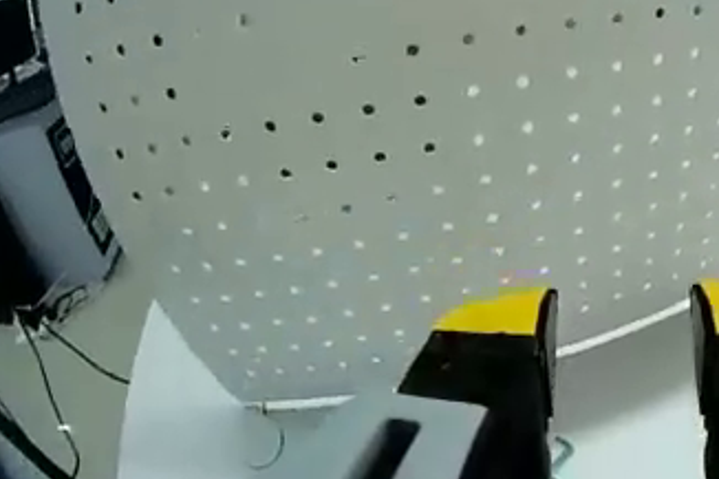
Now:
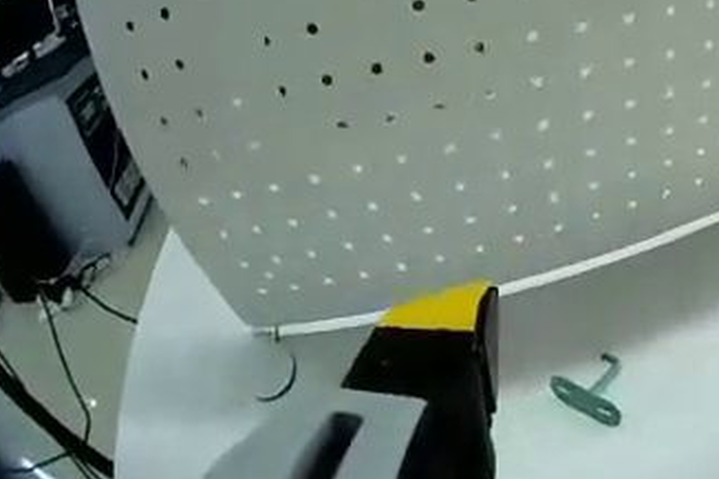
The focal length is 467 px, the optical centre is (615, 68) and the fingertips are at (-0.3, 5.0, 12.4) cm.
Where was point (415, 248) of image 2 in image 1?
[375, 323]
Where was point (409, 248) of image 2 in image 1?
[369, 323]
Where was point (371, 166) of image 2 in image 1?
[335, 251]
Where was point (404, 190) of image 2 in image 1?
[367, 272]
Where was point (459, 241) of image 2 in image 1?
[416, 318]
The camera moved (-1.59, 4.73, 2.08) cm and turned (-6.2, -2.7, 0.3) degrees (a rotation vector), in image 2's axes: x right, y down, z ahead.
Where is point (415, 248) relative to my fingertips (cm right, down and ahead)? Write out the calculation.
In image 1: (375, 323)
Lens distortion: too large to triangulate
Estimated depth ≈ 24.4 cm
Right of the camera ≈ -11.8 cm
Down from the camera ≈ 10.7 cm
Offset = (right, down, depth) - fingertips = (-11.8, 10.7, 24.4) - (-0.3, 5.0, 12.4) = (-11.5, 5.7, 12.0) cm
Between the fingers? no
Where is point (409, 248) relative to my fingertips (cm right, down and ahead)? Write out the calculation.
In image 1: (369, 323)
Lens distortion: too large to triangulate
Estimated depth ≈ 24.2 cm
Right of the camera ≈ -12.2 cm
Down from the camera ≈ 10.6 cm
Offset = (right, down, depth) - fingertips = (-12.2, 10.6, 24.2) - (-0.3, 5.0, 12.4) = (-11.9, 5.6, 11.8) cm
Between the fingers? no
